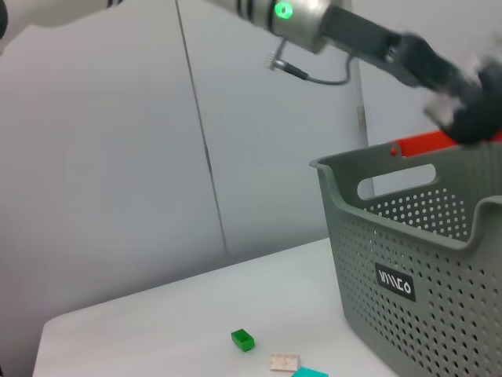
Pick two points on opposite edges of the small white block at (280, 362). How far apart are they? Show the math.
Actual span ≈ 3.3 cm
Edges: (270, 362), (300, 362)
Span in the image = 300 - 270 = 30 px
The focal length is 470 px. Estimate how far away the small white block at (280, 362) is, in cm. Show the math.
Distance = focal length × actual span / span in the image = 470 × 3.3 / 30 = 51.7 cm
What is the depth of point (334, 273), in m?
0.731
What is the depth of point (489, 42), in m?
0.589
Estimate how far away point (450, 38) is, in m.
0.649
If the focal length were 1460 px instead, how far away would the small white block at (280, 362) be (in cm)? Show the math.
Distance = focal length × actual span / span in the image = 1460 × 3.3 / 30 = 160.6 cm
